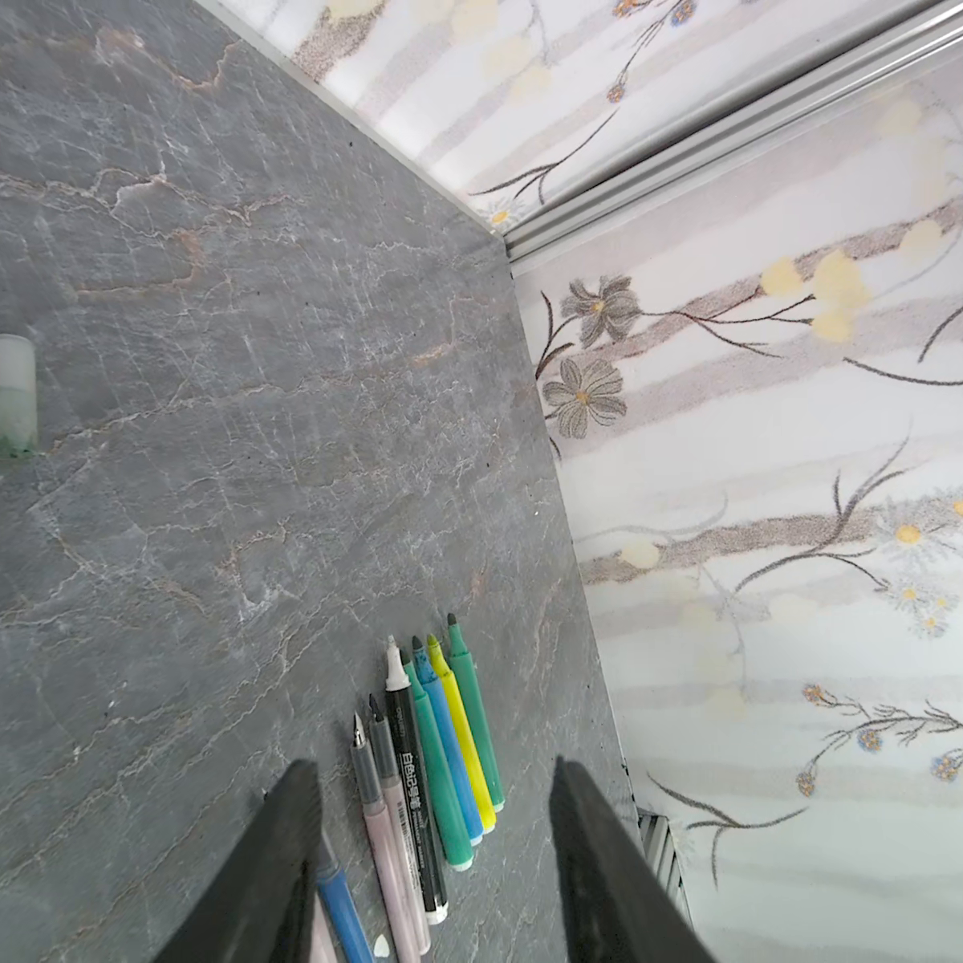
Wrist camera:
[INFO] left or right from the jaws to the pink pen at x=377, y=817: Left.
[INFO] Camera frame vertical offset sign from the gripper axis for the pink pen at x=377, y=817: Down.
[INFO] camera-to-pink pen at x=377, y=817 distance: 26.6 centimeters.
